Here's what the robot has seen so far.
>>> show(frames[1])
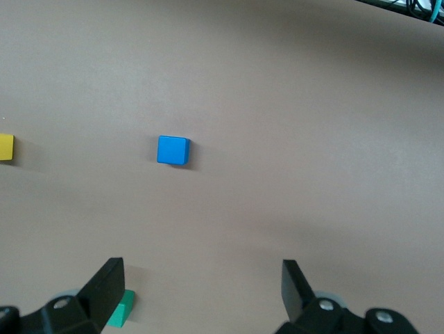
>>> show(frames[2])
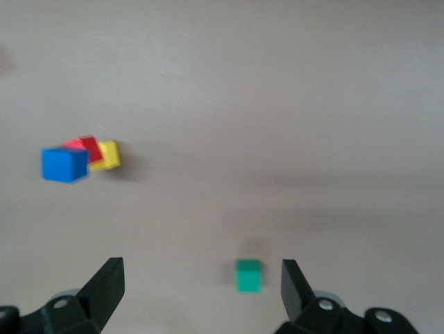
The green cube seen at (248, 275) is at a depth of 53.4 centimetres.
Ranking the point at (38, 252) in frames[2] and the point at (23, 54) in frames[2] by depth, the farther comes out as the point at (38, 252) in frames[2].
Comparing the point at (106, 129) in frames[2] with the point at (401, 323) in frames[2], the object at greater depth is the point at (106, 129) in frames[2].
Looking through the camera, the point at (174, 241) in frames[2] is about 59.2 centimetres away.
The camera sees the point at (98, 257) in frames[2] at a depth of 61.0 centimetres.
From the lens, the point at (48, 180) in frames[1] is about 53.7 centimetres away.
